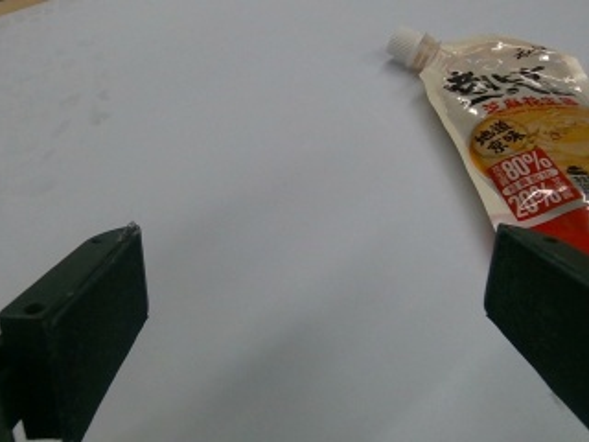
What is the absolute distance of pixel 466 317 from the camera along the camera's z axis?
5.96 inches

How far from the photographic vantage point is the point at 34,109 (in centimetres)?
23.7

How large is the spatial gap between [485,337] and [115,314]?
0.127 m

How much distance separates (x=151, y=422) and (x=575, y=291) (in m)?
0.128

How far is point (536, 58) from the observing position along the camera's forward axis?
9.18 inches

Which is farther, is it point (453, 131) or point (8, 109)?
point (8, 109)

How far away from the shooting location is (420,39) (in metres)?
0.229

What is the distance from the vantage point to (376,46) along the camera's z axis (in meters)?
0.261

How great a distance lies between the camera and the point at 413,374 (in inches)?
5.50

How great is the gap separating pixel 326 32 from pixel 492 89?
11.7cm

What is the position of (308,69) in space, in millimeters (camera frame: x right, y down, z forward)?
(8, -95, 250)

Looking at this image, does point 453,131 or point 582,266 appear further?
point 453,131

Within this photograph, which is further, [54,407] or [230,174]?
[230,174]

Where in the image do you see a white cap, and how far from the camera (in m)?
[407,48], 0.233 m

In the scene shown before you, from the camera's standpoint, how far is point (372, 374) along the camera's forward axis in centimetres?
14.0

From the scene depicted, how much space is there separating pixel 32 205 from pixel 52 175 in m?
0.020

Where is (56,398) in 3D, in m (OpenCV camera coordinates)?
(-0.038, 0.028, 0.060)

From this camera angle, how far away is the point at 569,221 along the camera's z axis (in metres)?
0.155
